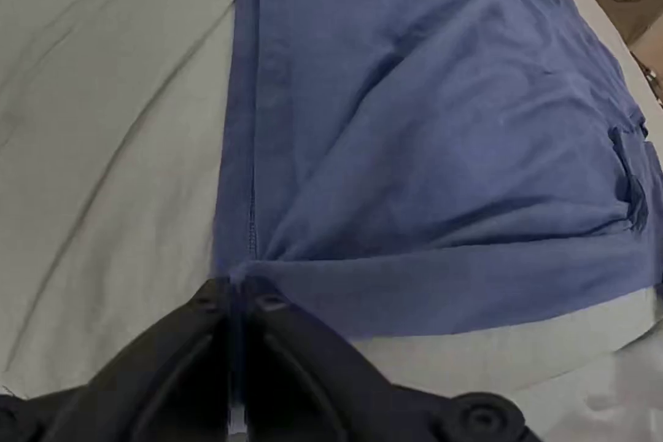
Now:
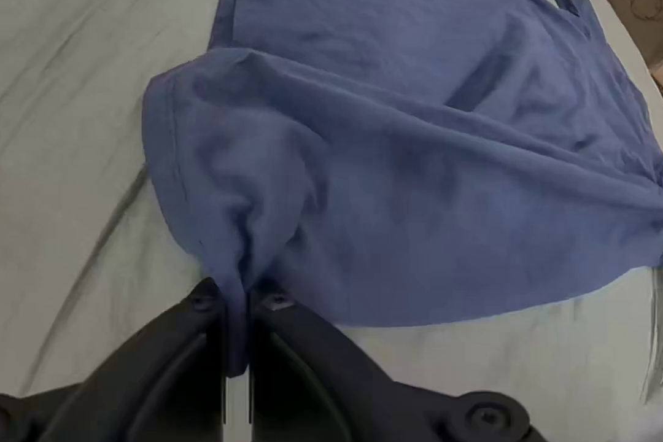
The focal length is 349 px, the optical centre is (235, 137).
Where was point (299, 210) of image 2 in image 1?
[316, 78]
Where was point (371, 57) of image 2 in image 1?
out of view
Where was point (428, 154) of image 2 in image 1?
[411, 51]
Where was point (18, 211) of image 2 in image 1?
[92, 76]
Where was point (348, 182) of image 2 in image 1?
[351, 65]
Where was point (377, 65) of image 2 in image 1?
out of view
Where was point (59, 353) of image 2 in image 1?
[124, 181]
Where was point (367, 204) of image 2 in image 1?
[367, 80]
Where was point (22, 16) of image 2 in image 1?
out of view
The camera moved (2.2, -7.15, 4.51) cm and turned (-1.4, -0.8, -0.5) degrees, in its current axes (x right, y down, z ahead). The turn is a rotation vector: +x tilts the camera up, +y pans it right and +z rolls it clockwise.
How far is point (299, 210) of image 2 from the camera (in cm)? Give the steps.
In image 1: (316, 78)
Lens distortion: small
Without the rotation = (316, 78) rotated by (1.4, 0.8, 0.5) degrees = (322, 70)
Disparity in y = 70 - 210 = -140 px
Pixels from centre = 70 - 137 = -67 px
Depth = (focal length · move down - pixels from centre · move ahead) / disparity = (349 · (-7.15) - (-67) · 4.51) / (-140) = (-2495.35 - (-302.17)) / (-140) = -2193.18 / (-140) = 15.7 cm
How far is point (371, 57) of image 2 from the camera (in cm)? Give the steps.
In image 1: out of view, so can't triangulate
Depth ≈ 20.1 cm
